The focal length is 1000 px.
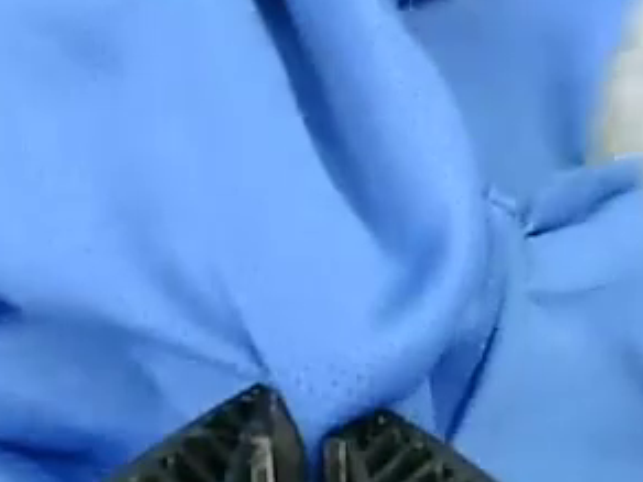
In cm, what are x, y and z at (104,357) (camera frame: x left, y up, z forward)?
(3.2, -1.7, 15.1)

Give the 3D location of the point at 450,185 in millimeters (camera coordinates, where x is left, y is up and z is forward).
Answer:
(-16, 7, 125)

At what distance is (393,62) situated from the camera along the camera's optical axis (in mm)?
123

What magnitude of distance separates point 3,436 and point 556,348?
0.284ft

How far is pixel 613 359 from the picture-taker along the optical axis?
0.157 m

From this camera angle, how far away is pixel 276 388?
0.127 meters

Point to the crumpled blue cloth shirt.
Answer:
(223,126)

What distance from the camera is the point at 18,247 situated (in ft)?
0.444

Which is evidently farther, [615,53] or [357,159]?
[615,53]

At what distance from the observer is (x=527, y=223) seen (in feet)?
0.518

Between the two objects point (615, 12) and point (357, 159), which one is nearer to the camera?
point (357, 159)

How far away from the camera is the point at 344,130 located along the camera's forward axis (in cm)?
12.7

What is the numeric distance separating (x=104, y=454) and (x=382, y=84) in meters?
0.073

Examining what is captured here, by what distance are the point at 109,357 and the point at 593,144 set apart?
0.083m

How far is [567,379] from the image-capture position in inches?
6.17

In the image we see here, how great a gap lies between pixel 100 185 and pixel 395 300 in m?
0.041

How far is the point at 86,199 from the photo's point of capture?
0.435ft
